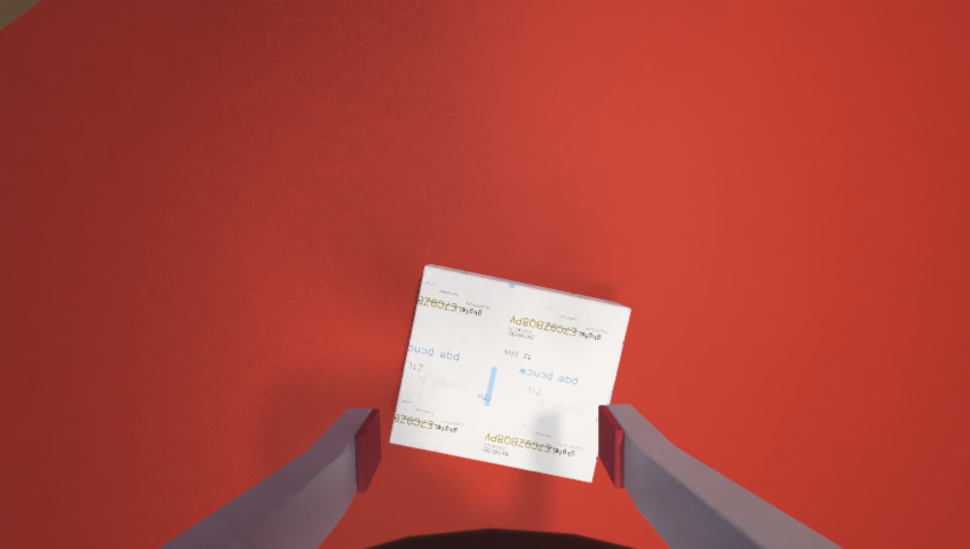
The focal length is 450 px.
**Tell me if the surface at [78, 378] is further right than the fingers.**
No

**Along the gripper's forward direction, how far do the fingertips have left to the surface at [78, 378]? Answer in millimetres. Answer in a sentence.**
The fingertips would draw level with the surface at [78, 378] after a forward move of 91 mm.

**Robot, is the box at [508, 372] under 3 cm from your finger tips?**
No

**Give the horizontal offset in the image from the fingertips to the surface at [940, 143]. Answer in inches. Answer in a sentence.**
Taken left-right from the claw, the surface at [940, 143] is located 9.1 in right.

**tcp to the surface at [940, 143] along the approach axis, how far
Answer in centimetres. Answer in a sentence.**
The remaining forward travel before the fingers are even with the surface at [940, 143] is 9.9 cm.

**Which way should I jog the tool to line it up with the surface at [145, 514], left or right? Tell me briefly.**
Measured against the claw, the surface at [145, 514] lies left.

